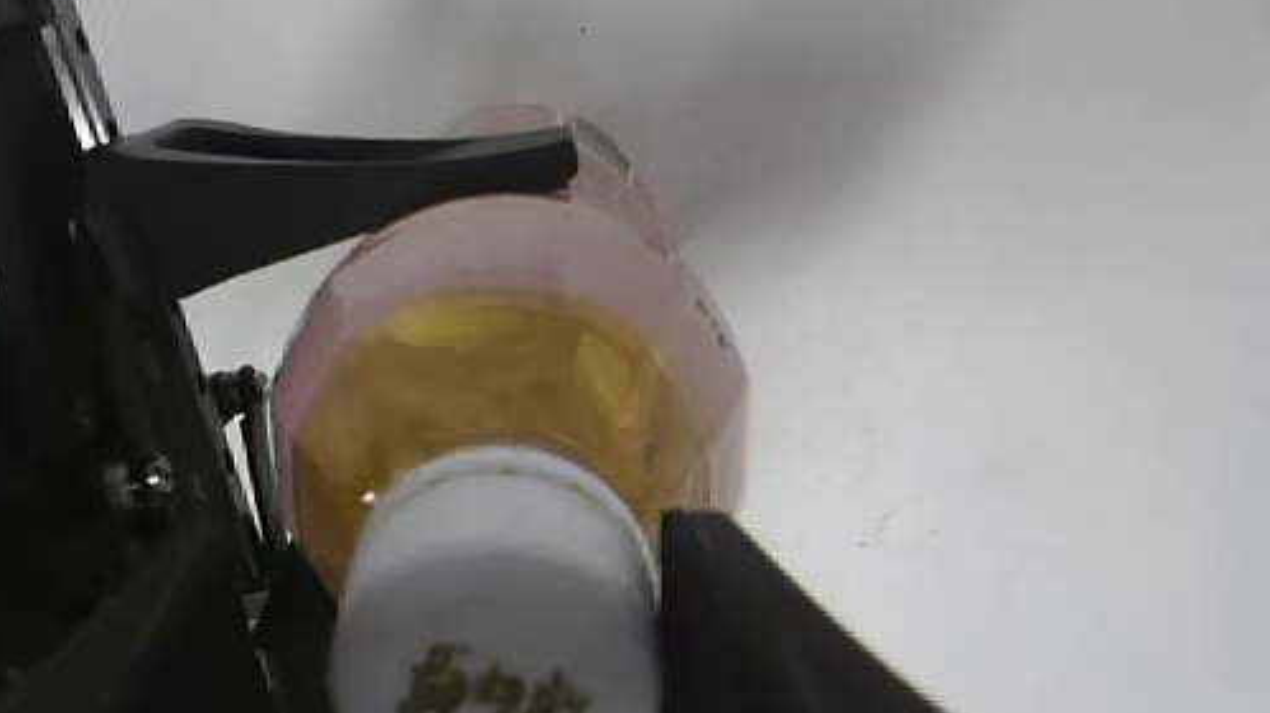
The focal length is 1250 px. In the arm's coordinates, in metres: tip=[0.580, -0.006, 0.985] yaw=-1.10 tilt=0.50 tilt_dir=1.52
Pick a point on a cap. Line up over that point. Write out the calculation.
Cap: pixel (497, 673)
Spot straight below the gripper: (449, 603)
Error right in the picture: about 0.010 m
Error up in the picture: about -0.001 m
Picture right, in the arm's axes = (cos(yaw), sin(yaw)) = (cos(-1.10), sin(-1.10)) = (0.454, -0.891)
Picture up, in the arm's axes = (-sin(yaw), cos(yaw)) = (0.891, 0.454)
Move = error right * picture right + error up * picture up = 0.010 * (0.454, -0.891) + (-0.001) * (0.891, 0.454) = (0.004, -0.009) m
Goal = tip + move = (0.580, -0.006) + (0.004, -0.009) = (0.584, -0.015) m
Distance to move = sqrt(0.004^2 + (-0.009)^2) = 0.010 m
Already lined up (within 0.02 m)? 0.010 < 0.02, so yes
